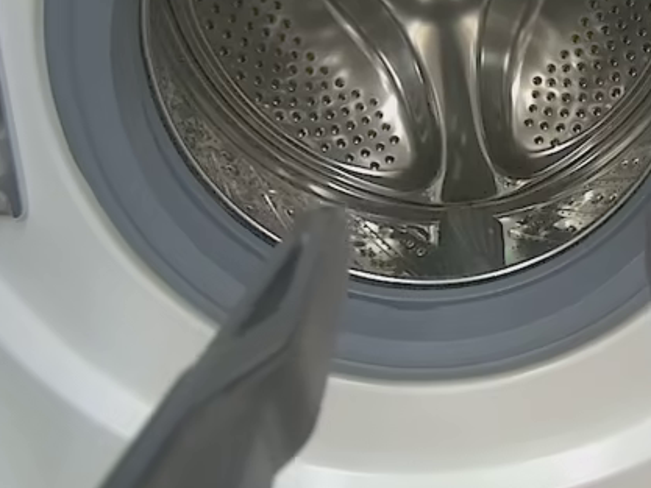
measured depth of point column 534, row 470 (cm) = 44.8
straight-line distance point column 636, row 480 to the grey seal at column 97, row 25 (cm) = 36.2
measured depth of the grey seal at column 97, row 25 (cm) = 34.3
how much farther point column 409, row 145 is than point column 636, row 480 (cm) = 32.0
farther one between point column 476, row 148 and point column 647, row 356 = point column 476, row 148
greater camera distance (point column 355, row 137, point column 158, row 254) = point column 355, row 137
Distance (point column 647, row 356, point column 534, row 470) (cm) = 9.4
